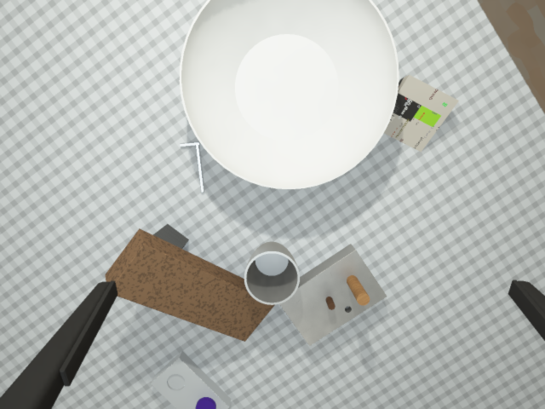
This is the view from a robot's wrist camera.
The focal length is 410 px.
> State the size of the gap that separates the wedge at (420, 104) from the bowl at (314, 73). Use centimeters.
3.3cm
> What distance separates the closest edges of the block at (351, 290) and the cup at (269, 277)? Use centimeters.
1.2cm
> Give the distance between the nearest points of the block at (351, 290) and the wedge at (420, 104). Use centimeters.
13.9cm
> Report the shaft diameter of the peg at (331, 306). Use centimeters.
0.8cm
